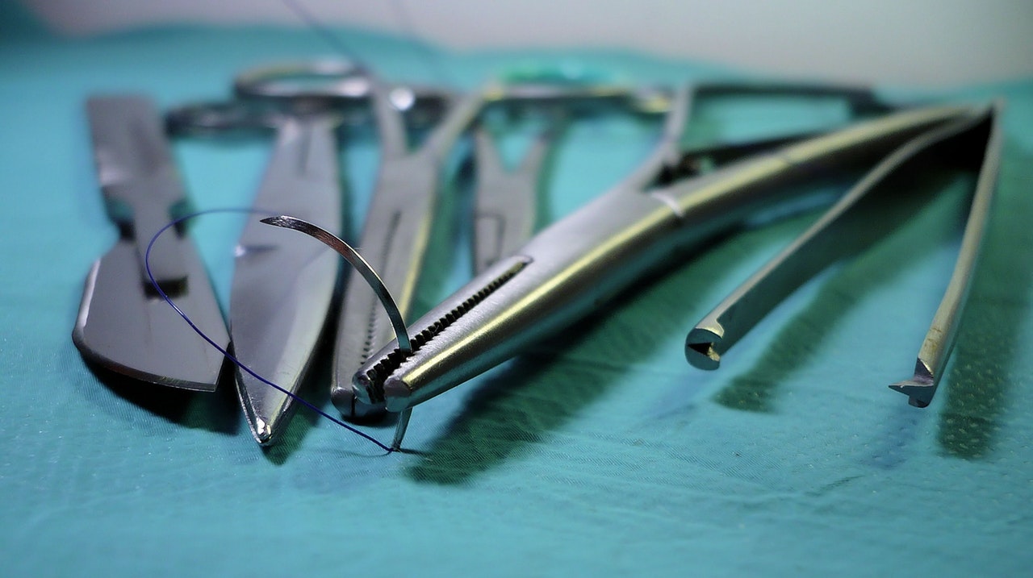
Between the scalpel handle seen at (137, 180) and the blue suture thread seen at (218, 346), what's the distance? Tell me briefly.
Around 3.8 cm.

